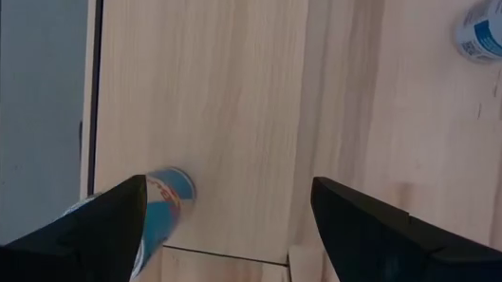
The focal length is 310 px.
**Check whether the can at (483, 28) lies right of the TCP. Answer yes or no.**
yes

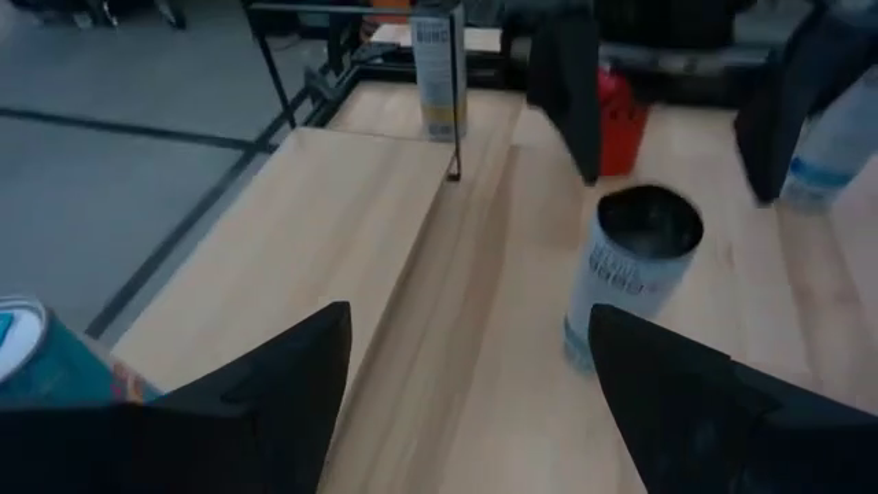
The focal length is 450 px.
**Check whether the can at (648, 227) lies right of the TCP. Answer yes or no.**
yes

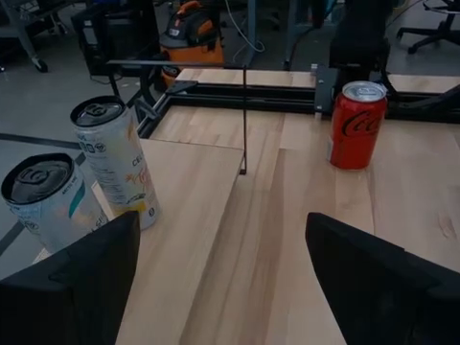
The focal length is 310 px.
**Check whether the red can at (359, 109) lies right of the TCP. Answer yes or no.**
yes

